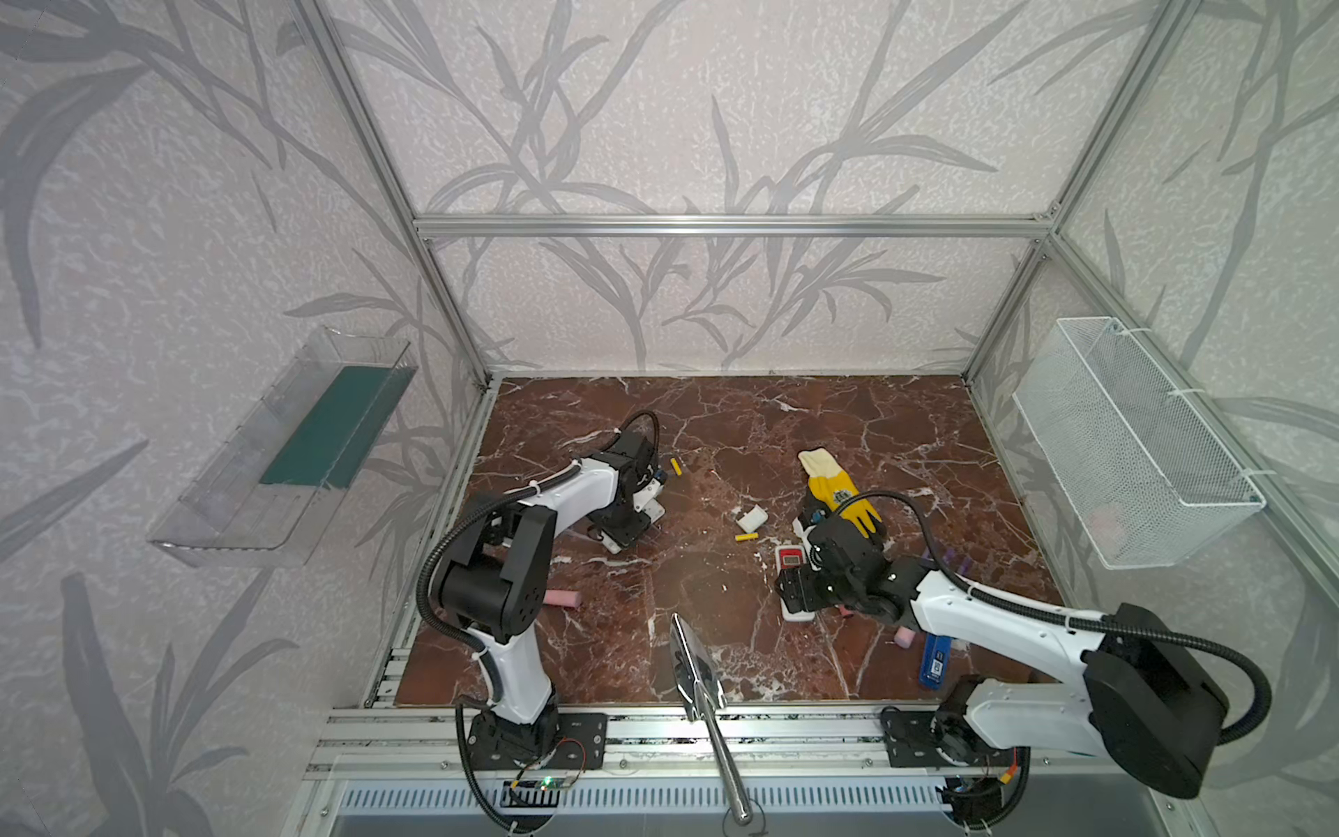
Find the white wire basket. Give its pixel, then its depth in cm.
(1115, 471), 81.8 cm
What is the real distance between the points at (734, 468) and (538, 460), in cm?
41.8
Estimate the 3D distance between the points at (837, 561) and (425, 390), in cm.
87.7
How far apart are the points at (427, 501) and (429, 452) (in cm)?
10.2
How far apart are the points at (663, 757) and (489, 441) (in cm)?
71.9
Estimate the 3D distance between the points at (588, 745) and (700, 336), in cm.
83.3
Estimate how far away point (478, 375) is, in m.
1.25
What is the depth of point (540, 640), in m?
0.86
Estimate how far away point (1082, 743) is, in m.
0.51
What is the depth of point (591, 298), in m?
1.13
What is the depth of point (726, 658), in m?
0.84
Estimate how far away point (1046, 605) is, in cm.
50.4
